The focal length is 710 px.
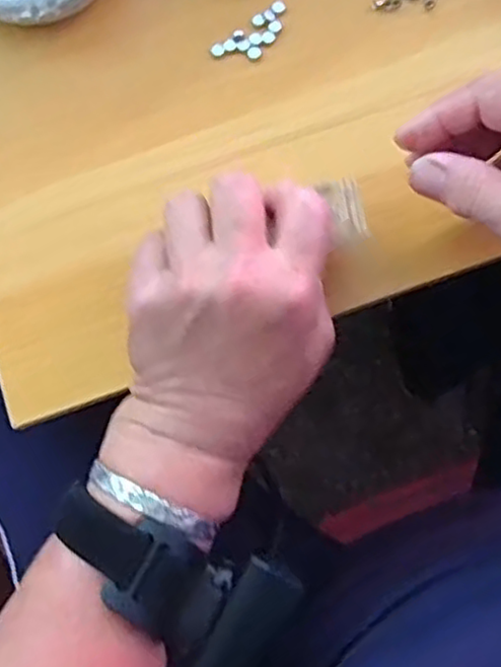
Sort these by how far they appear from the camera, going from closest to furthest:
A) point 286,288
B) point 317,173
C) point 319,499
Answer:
1. point 286,288
2. point 317,173
3. point 319,499

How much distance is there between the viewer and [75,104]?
1.195 feet

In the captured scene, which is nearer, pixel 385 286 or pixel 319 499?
pixel 385 286

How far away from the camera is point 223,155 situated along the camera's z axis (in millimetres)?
356

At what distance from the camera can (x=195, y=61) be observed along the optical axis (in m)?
0.36

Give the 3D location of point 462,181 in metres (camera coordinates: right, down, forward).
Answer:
(0.086, -0.061, 0.283)

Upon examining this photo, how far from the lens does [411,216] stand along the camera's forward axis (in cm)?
35.0

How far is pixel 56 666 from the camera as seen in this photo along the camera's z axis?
0.840 feet

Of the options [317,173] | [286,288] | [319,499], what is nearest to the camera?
[286,288]

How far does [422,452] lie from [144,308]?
617mm

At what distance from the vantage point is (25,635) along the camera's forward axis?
0.871ft

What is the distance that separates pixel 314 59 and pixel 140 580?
264 millimetres

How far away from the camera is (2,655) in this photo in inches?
10.46

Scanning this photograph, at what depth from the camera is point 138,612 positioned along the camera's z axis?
0.901 feet

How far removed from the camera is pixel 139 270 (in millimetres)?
291

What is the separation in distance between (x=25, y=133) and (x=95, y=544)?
21.1 centimetres

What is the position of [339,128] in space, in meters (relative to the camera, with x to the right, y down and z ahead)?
(0.045, -0.105, 0.355)

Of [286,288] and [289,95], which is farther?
[289,95]

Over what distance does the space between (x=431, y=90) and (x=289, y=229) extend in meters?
0.14

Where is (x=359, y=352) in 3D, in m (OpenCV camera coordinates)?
(0.132, 0.022, 0.861)

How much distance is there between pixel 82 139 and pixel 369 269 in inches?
6.45

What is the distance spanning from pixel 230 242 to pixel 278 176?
0.275ft

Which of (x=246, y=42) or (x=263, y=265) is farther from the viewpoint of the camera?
(x=246, y=42)
